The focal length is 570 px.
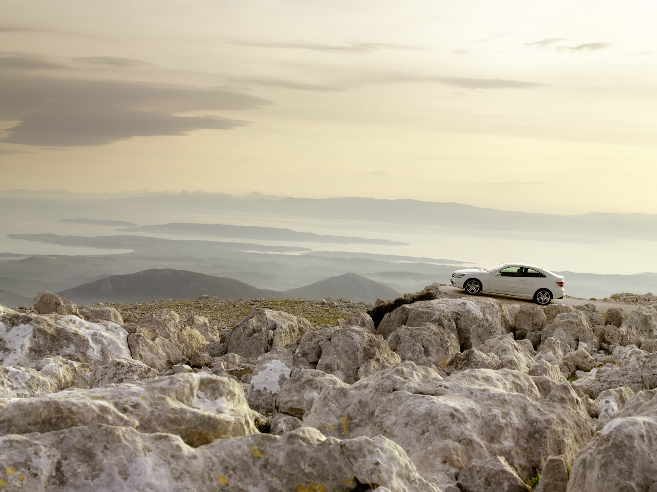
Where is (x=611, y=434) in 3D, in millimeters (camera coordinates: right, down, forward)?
(3059, 2042, 6215)

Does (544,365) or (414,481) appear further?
(544,365)

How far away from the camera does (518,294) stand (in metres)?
32.4

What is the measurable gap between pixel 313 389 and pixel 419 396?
8.36 ft

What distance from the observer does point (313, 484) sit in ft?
17.7

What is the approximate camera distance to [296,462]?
5463 millimetres

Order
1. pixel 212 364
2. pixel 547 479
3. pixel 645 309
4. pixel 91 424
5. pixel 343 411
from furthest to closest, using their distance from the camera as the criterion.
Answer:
1. pixel 645 309
2. pixel 212 364
3. pixel 343 411
4. pixel 547 479
5. pixel 91 424

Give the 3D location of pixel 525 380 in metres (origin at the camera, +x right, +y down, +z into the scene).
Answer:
(3.57, 2.44, 10.41)

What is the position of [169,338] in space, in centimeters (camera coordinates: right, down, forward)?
(-548, 322, 1980)

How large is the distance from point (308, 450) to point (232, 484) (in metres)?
0.79

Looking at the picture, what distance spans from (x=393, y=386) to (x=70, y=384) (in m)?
8.74

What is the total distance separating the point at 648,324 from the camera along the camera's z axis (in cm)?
2439

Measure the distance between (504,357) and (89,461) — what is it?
12.1m

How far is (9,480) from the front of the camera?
4.58m

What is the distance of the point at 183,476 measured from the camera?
5.04 metres

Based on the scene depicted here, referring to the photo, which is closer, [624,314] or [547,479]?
[547,479]

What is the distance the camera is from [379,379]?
358 inches

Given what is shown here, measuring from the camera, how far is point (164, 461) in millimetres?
5075

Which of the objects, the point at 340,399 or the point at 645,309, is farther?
the point at 645,309

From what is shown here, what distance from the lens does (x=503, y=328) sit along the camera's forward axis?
22.4 m

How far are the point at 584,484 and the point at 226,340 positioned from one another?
1641 cm

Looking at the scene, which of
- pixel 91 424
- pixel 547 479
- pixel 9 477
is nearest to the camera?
pixel 9 477

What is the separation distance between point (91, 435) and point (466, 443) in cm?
484
